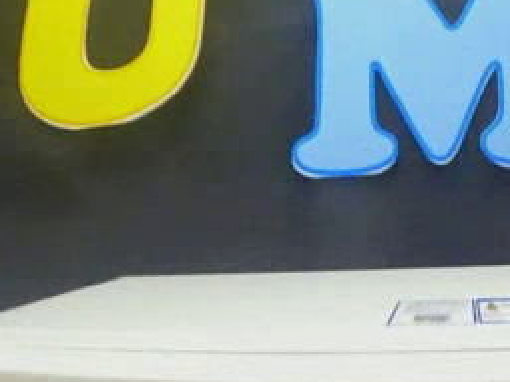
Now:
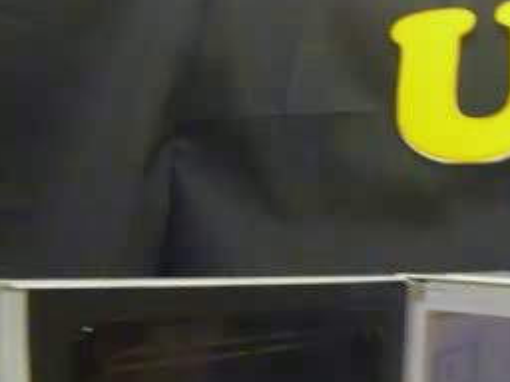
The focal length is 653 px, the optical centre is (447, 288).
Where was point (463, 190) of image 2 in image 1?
[97, 162]
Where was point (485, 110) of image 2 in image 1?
[119, 58]
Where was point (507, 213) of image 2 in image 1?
[149, 187]
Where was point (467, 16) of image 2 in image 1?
out of view
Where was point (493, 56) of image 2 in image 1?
out of view
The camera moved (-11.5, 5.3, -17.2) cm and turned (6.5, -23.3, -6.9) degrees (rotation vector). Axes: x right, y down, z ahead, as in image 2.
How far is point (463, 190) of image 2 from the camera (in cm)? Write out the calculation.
In image 1: (97, 162)
Lens distortion: too large to triangulate
Depth ≈ 97.2 cm
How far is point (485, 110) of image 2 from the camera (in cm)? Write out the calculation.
In image 1: (119, 58)
Lens distortion: too large to triangulate
Depth ≈ 96.7 cm
